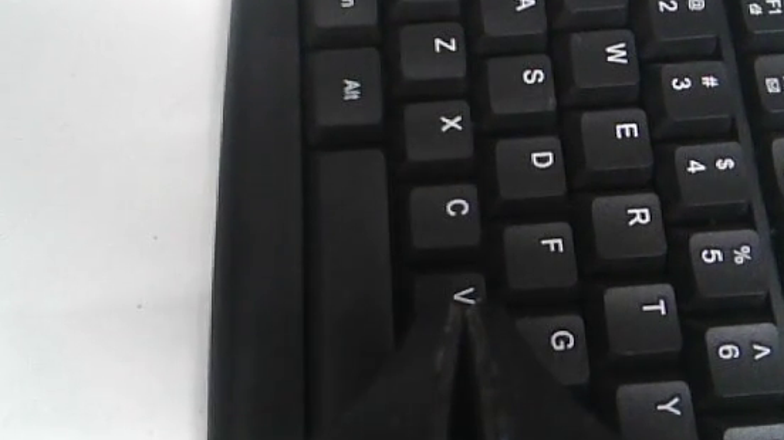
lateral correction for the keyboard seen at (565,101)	right
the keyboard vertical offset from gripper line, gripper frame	up by 0.038 m
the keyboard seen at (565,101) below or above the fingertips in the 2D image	above
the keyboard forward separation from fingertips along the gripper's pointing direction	0.052 m
